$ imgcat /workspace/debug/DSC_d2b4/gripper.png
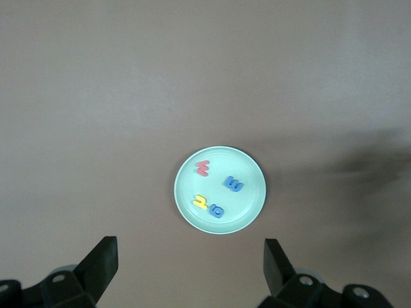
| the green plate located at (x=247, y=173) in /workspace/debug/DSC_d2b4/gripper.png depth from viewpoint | 21.8 in |
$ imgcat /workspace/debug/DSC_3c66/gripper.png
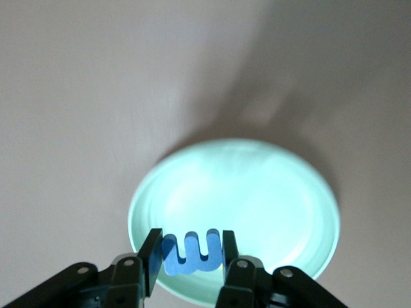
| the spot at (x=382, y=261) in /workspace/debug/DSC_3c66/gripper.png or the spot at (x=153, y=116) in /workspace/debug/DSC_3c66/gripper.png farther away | The spot at (x=382, y=261) in /workspace/debug/DSC_3c66/gripper.png |
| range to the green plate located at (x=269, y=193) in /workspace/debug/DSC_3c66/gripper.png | 9.4 in |
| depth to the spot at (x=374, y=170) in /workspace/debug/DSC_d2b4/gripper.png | 21.8 in |
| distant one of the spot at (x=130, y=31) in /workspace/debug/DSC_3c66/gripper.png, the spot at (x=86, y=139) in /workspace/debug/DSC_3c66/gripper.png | The spot at (x=86, y=139) in /workspace/debug/DSC_3c66/gripper.png |
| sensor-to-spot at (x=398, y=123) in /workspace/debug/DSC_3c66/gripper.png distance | 8.2 in |
